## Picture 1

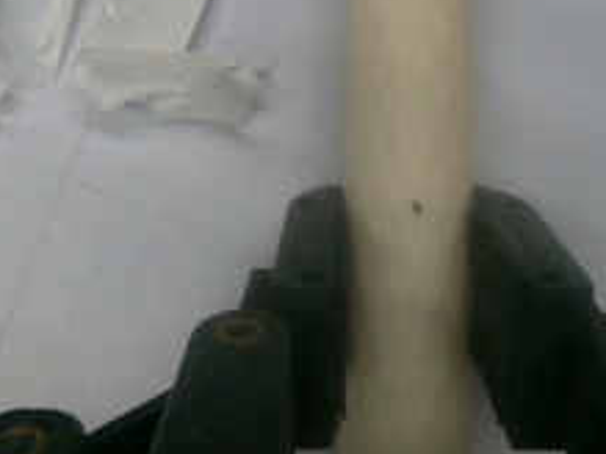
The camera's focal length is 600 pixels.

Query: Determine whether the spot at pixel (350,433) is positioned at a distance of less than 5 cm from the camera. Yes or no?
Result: No.
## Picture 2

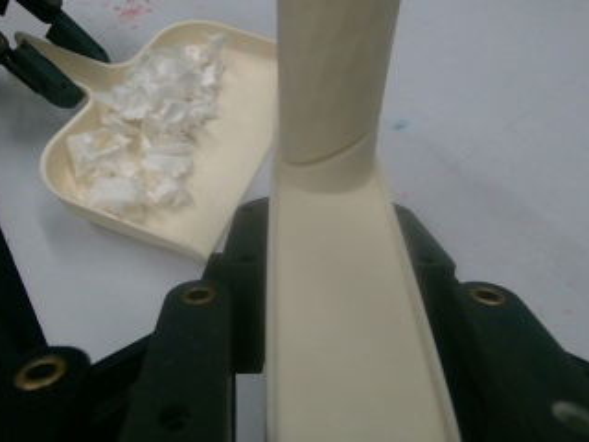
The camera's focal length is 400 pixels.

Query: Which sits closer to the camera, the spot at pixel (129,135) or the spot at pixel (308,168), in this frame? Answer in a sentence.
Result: In the depth comparison of the spot at pixel (129,135) and the spot at pixel (308,168), the closer one is the spot at pixel (308,168).
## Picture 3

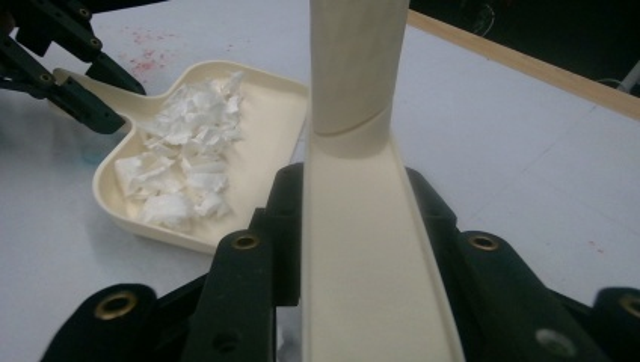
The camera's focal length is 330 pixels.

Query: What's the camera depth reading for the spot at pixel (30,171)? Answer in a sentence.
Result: The range from the camera to the spot at pixel (30,171) is 23.6 cm.
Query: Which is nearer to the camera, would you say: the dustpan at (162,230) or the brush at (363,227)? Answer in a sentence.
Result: Of the dustpan at (162,230) and the brush at (363,227), the one in front from the camera's view is the brush.
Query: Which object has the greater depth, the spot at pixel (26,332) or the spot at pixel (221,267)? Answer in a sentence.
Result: When the spot at pixel (26,332) and the spot at pixel (221,267) are compared by camera distance, the farther is the spot at pixel (26,332).
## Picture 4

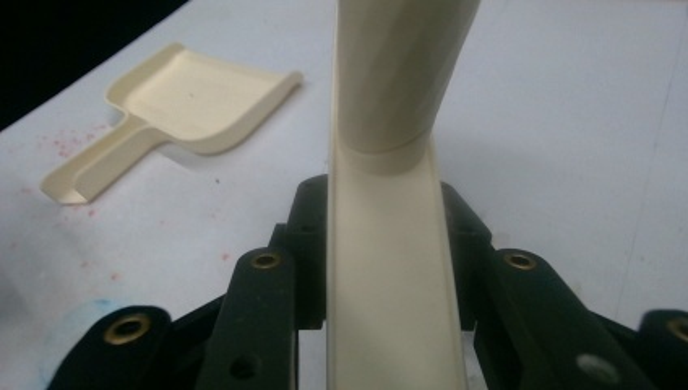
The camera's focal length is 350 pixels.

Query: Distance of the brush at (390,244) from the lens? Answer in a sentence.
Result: Along the camera's viewing axis, the brush at (390,244) is 8.0 cm out.
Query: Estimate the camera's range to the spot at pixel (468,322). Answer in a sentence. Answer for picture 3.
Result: The scene depth at the spot at pixel (468,322) is 6.3 cm.
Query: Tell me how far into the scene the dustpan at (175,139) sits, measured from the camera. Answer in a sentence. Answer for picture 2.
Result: Relative to the camera, the dustpan at (175,139) sits at a depth of 23.6 cm.
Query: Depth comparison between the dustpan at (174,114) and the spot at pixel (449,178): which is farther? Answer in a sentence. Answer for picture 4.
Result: Looking at the dustpan at (174,114) and the spot at pixel (449,178), the one further back is the dustpan at (174,114).
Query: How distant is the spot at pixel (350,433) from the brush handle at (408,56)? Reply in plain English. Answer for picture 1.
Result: Straight-line distance, the brush handle at (408,56) to the spot at pixel (350,433): 5.6 cm.
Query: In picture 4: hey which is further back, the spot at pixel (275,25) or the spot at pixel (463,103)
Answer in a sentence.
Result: Measured from the camera, the farther of the spot at pixel (275,25) and the spot at pixel (463,103) is the spot at pixel (275,25).
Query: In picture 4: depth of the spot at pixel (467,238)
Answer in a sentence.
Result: Relative to the camera, the spot at pixel (467,238) sits at a depth of 8.2 cm.
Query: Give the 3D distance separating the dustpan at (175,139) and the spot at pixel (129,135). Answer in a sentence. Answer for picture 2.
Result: The straight-line distance between the dustpan at (175,139) and the spot at pixel (129,135) is 2.6 cm.
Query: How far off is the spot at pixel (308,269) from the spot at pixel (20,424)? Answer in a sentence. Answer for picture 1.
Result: The real-world distance between the spot at pixel (20,424) and the spot at pixel (308,269) is approximately 3.6 cm.
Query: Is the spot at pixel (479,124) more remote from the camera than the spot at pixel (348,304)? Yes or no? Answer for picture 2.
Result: Yes.
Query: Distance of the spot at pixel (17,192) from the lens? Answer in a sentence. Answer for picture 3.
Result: The distance between the lens and the spot at pixel (17,192) is 22.2 cm.
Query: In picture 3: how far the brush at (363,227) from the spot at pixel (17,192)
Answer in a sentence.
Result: The segment joining the brush at (363,227) and the spot at pixel (17,192) has a length of 25.9 cm.
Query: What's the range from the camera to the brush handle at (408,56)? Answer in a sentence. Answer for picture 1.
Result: From where the picture was taken, the brush handle at (408,56) is about 9.0 cm away.
